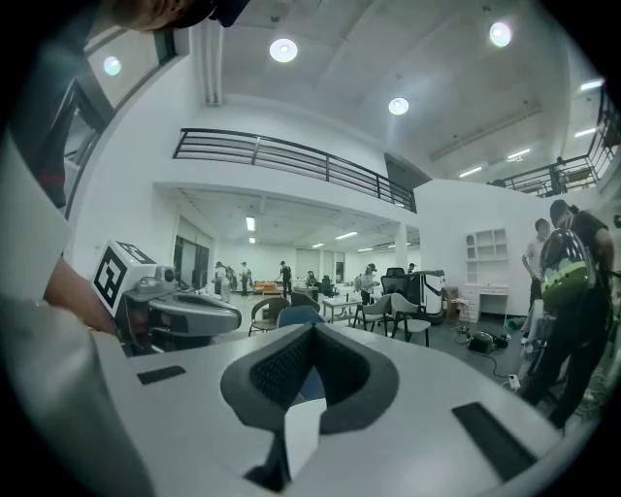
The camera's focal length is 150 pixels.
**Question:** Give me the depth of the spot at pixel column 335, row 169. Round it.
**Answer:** 339 centimetres

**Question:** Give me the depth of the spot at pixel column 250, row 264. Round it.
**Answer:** 621 centimetres

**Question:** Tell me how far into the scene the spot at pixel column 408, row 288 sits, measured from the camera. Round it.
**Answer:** 255 centimetres

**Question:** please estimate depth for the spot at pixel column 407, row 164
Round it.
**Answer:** 495 centimetres

